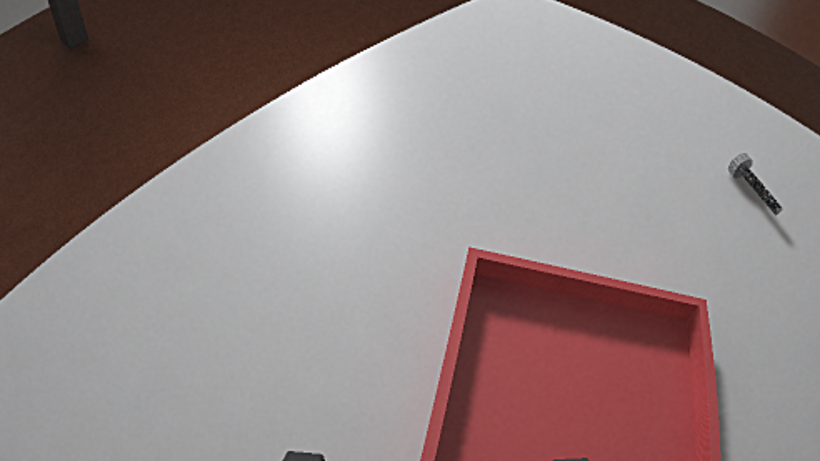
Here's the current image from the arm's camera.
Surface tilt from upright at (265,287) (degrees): 90
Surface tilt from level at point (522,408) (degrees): 0
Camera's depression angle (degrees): 49
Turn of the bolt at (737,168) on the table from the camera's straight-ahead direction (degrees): 19
